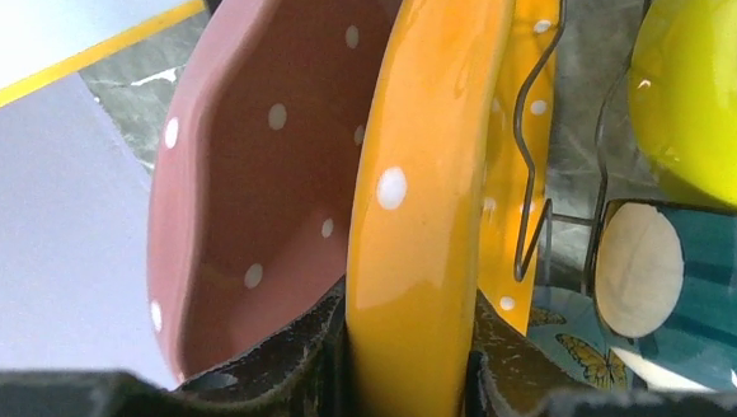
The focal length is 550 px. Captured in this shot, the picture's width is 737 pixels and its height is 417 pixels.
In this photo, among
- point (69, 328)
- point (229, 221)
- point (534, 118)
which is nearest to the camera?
point (229, 221)

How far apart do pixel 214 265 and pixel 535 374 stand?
74 millimetres

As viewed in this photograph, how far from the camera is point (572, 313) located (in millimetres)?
253

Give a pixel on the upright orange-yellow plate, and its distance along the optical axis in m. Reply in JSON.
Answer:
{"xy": [430, 186], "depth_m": 0.090}

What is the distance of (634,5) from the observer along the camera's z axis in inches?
8.28

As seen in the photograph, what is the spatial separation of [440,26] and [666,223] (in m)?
0.10

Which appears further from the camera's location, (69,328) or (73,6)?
(69,328)

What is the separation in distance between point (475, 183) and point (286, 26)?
0.06 metres

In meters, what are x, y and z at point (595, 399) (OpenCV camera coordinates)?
(0.014, 0.012, 0.032)

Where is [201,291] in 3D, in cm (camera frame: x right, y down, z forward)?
(-3.5, 1.8, 12.0)

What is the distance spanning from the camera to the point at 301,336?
0.316ft

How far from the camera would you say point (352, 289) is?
9.8cm

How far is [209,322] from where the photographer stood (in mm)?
125

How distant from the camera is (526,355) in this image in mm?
85

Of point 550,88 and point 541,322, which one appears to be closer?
point 550,88

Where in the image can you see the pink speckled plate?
[264,159]

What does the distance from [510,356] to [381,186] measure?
35mm

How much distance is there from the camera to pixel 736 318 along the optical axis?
0.13 metres

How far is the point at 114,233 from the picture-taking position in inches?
17.33
